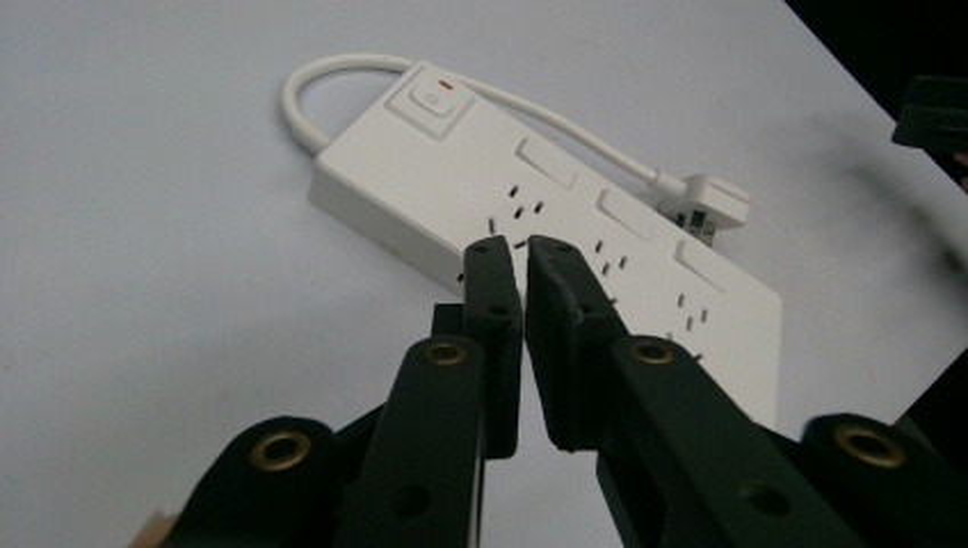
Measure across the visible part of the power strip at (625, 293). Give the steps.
Physical span ≈ 20.9 cm
Edges: (356, 122), (774, 387)
Span in pixels = √((774 - 356)² + (387 - 122)²) = 495 px
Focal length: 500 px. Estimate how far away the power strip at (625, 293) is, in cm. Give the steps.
Depth = focal length · physical span / span in pixels = 500 · 20.9 / 495 = 21.1 cm
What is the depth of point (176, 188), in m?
0.184
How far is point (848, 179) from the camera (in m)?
0.393
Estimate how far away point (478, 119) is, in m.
0.226
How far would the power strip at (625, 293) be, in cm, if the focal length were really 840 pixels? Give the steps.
Depth = focal length · physical span / span in pixels = 840 · 20.9 / 495 = 35.5 cm
